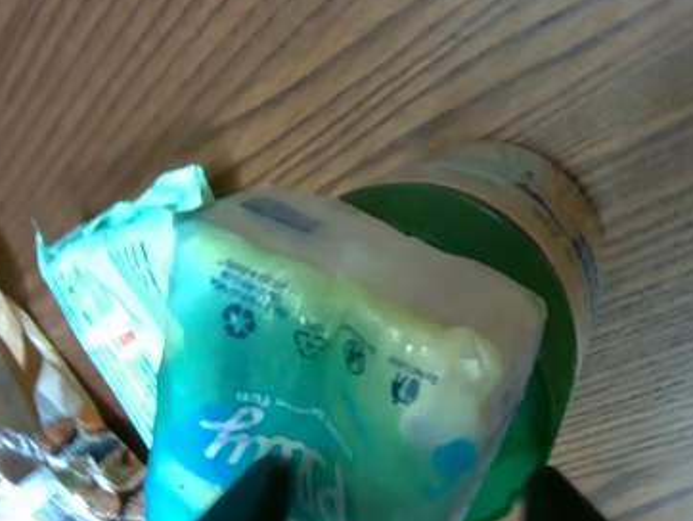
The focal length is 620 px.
**Question:** From the viewpoint of someone looking back toward the camera, is the teal packet @ 104,267 left of the green-lidded jar @ 487,202?
**Answer:** no

**Question:** Which way does the teal packet @ 104,267 slide in the picture if it's pulled toward the green-lidded jar @ 487,202, left or right?
**Answer:** right

